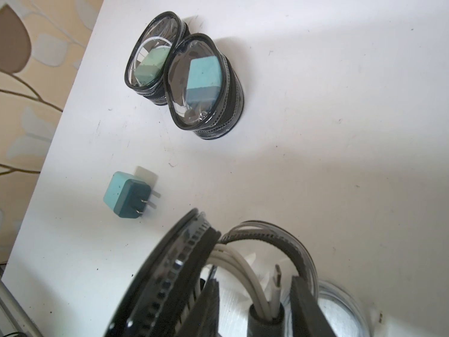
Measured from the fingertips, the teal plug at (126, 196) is nineteen centimetres away.
